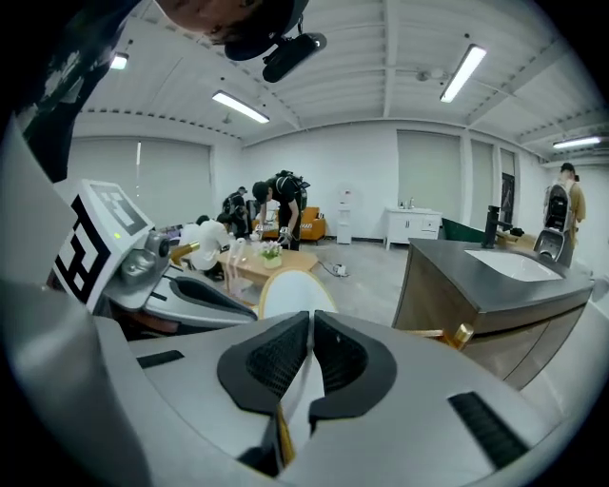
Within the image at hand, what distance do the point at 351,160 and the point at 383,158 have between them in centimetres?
67.5

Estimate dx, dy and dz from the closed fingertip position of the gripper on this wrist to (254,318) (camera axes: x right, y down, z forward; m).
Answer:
(-0.049, 0.020, 0.022)

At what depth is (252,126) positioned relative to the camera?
9.375ft

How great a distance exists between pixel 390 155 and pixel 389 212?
4.070ft

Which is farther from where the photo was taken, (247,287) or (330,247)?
(330,247)

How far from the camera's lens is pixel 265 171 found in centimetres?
353.2

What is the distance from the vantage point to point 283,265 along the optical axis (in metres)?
1.051

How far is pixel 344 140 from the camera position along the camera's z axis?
2.686 m

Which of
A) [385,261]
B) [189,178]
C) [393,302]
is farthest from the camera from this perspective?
[189,178]

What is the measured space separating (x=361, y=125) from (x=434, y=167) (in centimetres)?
179.3

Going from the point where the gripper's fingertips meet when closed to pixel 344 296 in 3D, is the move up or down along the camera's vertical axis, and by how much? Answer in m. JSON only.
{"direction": "down", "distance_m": 0.474}

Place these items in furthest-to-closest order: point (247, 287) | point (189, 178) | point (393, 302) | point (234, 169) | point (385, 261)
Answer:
point (234, 169)
point (189, 178)
point (385, 261)
point (247, 287)
point (393, 302)

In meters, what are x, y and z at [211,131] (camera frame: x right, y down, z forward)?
(-2.435, -2.751, 2.583)

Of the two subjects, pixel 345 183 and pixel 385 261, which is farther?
pixel 345 183

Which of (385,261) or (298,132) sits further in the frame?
(298,132)

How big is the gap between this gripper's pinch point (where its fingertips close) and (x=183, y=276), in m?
0.127

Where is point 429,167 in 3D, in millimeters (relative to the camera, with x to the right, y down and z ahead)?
(2465, -1590, 2301)

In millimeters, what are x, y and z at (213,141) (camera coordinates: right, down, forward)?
(-2415, -2546, 2722)

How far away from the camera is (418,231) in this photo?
2308 mm

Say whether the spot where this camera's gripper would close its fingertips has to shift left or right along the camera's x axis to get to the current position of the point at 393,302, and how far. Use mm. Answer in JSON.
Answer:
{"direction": "right", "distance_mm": 793}

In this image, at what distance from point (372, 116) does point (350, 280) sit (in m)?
3.146

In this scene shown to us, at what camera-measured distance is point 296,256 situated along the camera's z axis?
1225 millimetres

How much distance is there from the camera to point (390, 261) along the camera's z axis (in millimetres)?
2102

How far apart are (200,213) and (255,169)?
1870 millimetres

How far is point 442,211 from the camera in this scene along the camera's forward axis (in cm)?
243.9

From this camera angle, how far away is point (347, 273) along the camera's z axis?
1824mm

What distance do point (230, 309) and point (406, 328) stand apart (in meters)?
0.651
